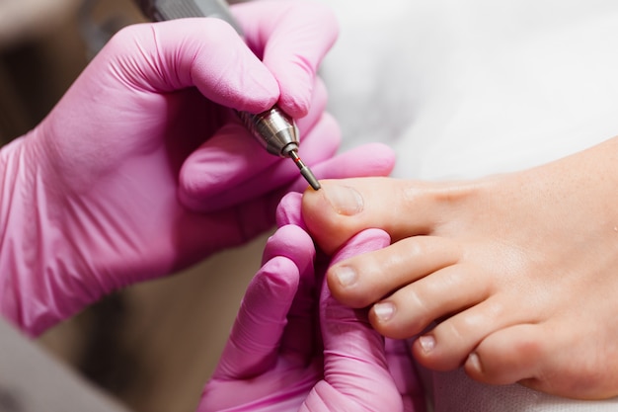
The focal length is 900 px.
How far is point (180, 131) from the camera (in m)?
0.376
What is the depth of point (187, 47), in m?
0.330
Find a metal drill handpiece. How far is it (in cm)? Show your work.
Pixel: (278, 137)
Opposite edges: (246, 112), (320, 187)
Apparent size = sqrt((320 - 246)**2 + (187 - 112)**2) = 105 px
True size ~ 3.7 cm
Distance from the camera = focal length * true size / apparent size = 900 * 3.7 / 105 = 31.7 cm
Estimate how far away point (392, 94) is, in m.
0.393
